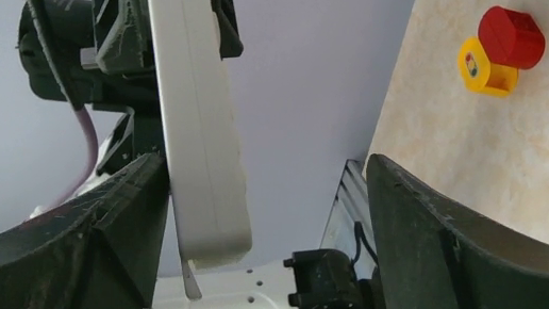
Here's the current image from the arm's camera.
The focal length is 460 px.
How far must the arm move sideways so the gripper is aligned with the yellow block (centimeters)?
20.1 centimetres to the right
Checking: how far is the yellow block from my camera right now (centimeters)?
42.7 centimetres
